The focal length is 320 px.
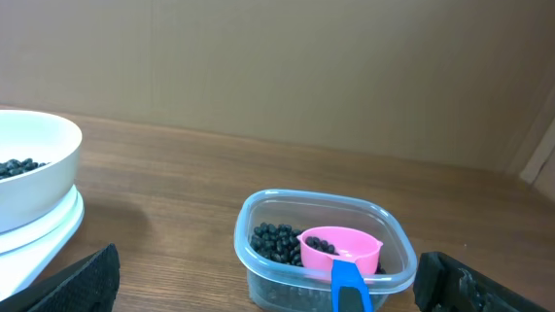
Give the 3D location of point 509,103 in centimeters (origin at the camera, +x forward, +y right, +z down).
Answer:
(61.0, 45.0, -10.2)

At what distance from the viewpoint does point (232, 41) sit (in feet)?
1.83

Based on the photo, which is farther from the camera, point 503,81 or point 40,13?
point 503,81

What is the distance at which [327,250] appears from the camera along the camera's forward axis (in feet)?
1.07

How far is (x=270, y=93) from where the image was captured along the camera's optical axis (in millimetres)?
600

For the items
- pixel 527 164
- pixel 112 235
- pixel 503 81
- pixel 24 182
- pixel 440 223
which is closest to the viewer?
pixel 24 182

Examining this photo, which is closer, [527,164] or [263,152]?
[263,152]

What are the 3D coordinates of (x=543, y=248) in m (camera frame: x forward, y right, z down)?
(0.449, 0.376, 0.130)

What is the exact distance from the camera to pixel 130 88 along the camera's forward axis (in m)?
0.59

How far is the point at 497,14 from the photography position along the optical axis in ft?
1.77

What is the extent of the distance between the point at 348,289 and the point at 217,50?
1.560ft

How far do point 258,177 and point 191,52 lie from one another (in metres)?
0.26

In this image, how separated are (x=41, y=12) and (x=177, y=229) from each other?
0.48m

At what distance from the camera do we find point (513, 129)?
63.3 centimetres

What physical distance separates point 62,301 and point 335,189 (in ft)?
1.51

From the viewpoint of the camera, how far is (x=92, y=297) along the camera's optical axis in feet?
0.27

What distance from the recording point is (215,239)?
1.198 ft

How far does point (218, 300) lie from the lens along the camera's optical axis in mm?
295

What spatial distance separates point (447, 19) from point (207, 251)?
0.54 metres

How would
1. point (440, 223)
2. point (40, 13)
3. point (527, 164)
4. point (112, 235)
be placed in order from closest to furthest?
point (112, 235), point (440, 223), point (40, 13), point (527, 164)

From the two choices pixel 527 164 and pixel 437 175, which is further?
pixel 527 164

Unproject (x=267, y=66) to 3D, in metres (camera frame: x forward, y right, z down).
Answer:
(0.577, -0.018, -0.165)

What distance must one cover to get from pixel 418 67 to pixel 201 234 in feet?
1.58
